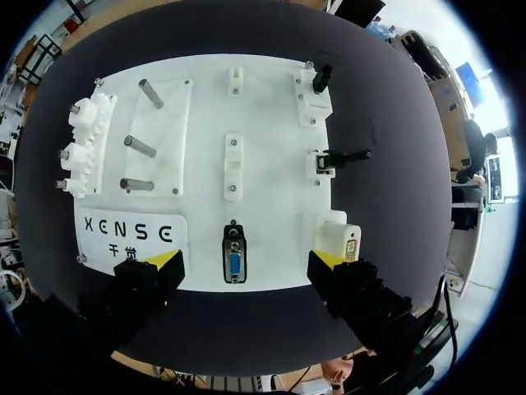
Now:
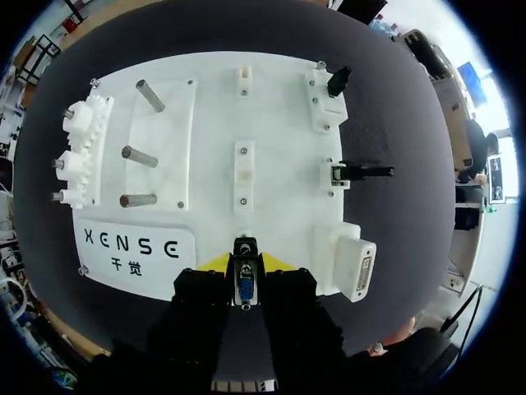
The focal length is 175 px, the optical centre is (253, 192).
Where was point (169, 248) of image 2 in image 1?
[164, 233]
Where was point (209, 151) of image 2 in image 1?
[202, 143]
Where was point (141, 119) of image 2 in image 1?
[142, 115]
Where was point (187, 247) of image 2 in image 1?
[180, 231]
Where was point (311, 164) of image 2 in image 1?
[298, 156]
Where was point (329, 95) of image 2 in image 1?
[314, 92]
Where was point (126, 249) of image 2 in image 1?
[124, 235]
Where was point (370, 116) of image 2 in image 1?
[358, 112]
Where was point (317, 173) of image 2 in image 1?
[303, 163]
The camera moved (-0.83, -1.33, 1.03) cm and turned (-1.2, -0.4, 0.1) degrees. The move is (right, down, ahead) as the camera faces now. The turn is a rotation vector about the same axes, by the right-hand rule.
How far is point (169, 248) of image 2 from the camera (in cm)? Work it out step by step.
Match in image 1: (164, 233)
Lens distortion: too large to triangulate
Estimated depth ~ 13.1 cm
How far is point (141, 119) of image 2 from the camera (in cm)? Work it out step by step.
Match in image 1: (142, 115)
Lens distortion: too large to triangulate
Estimated depth ~ 12.5 cm
